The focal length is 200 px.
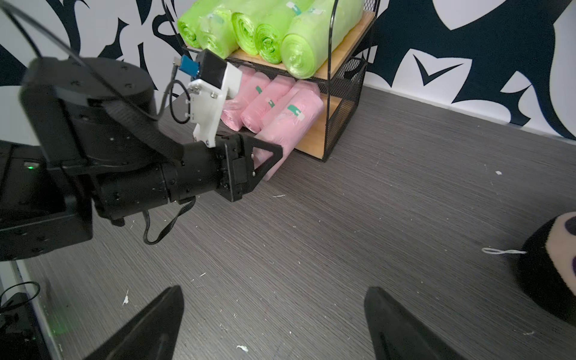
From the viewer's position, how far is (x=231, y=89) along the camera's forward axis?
225mm

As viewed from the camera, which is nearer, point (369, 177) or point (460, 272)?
point (460, 272)

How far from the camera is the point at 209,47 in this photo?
0.297 m

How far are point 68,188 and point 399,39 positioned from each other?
0.550 m

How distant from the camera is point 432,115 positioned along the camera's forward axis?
401mm

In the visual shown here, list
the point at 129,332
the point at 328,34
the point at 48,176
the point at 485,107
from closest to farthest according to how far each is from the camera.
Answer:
the point at 129,332 → the point at 48,176 → the point at 328,34 → the point at 485,107

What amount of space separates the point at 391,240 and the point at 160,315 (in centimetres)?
31.2

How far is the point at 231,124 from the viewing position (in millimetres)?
454

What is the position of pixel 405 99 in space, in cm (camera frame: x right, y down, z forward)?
(27.7, -16.6, 43.4)

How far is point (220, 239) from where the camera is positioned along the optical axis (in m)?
0.348

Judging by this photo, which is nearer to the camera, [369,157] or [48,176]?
[48,176]

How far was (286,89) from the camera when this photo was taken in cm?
43.1

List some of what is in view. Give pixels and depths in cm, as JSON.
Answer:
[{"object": "top board", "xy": [352, 37], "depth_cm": 27.8}]

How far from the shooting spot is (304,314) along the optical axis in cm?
27.3

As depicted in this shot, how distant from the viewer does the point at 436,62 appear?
39.5cm

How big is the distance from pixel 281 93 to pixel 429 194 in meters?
0.323

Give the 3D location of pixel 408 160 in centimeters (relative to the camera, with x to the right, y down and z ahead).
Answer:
(23.7, -3.6, 36.3)

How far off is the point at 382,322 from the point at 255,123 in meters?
0.373
